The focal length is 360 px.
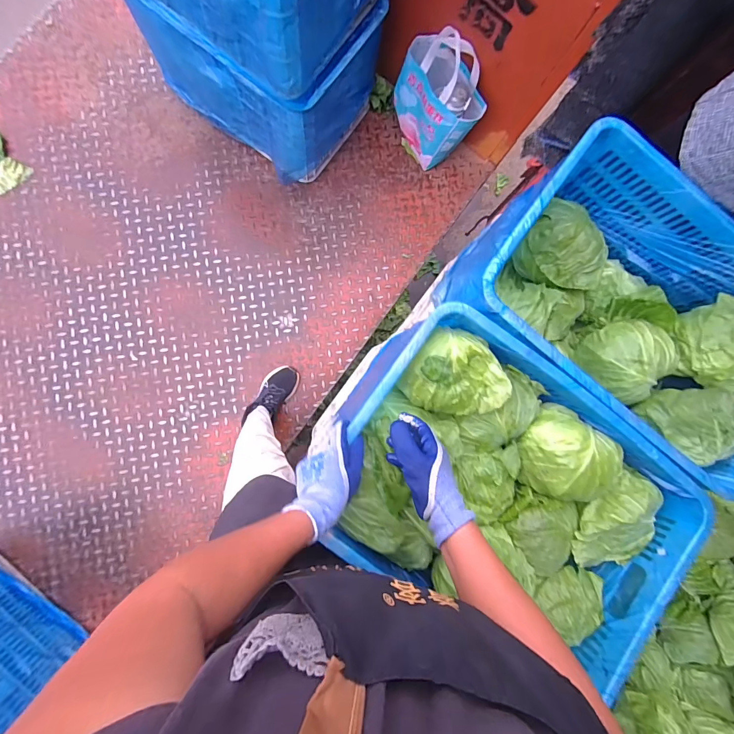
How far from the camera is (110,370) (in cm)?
115.5

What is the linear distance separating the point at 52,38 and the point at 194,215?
66.7 centimetres

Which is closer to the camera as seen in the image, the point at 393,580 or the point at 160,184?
the point at 393,580

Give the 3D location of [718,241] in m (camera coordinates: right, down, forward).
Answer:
(0.651, -0.233, 0.673)

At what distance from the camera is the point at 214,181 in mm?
1200

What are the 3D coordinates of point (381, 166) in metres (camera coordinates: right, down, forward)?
(0.049, -0.692, 1.254)

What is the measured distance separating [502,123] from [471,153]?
14.4 centimetres

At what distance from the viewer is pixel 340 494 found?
1.592ft

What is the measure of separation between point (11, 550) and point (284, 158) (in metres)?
1.434

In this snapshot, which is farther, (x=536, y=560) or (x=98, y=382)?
(x=98, y=382)

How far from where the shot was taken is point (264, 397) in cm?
112.7

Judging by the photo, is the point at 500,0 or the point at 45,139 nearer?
the point at 500,0

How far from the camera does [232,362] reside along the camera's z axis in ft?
3.933

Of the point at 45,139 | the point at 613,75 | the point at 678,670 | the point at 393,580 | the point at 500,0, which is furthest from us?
the point at 45,139

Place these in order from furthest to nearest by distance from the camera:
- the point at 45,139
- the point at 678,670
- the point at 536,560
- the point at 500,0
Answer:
the point at 45,139
the point at 678,670
the point at 500,0
the point at 536,560

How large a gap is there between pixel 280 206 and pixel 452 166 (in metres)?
0.621

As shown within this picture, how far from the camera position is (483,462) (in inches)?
25.28

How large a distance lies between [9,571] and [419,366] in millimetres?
1359

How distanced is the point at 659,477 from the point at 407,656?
624 mm

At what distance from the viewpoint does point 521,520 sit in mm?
643

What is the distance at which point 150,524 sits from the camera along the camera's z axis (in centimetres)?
115.5

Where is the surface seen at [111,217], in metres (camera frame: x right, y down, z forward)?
(-0.814, -0.475, 1.158)

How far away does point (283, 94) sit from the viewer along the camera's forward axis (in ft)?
2.851
